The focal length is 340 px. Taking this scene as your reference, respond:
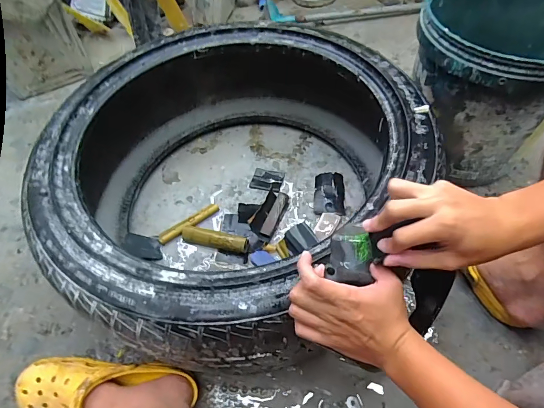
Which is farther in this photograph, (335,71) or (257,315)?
(335,71)

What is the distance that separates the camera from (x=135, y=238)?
710 mm

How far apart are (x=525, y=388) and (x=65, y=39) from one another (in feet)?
4.362

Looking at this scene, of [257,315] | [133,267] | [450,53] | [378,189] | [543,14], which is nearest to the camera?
[257,315]

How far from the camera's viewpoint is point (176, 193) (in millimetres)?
803

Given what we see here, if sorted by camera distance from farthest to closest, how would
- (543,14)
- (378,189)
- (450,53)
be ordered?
(543,14) → (450,53) → (378,189)

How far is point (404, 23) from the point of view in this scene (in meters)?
1.134

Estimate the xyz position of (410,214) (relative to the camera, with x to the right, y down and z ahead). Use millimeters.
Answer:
(130, 10, 321)

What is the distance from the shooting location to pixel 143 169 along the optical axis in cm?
81.8

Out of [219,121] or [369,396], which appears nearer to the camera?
[369,396]

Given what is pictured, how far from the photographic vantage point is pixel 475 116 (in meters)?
0.592

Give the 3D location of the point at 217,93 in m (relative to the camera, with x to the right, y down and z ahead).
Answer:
(-0.145, -0.290, 0.906)

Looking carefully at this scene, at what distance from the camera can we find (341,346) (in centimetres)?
36.1

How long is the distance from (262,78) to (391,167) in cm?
45.4

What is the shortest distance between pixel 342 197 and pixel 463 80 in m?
0.316

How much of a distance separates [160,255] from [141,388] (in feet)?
0.869

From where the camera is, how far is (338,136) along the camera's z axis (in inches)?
32.48

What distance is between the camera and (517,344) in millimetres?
571

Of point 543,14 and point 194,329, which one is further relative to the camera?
point 543,14

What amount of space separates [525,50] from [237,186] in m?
0.676

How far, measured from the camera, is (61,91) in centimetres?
107.1

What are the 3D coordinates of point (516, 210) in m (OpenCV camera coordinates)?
(0.226, 0.006, 0.316)

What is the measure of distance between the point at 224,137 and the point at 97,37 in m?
0.714
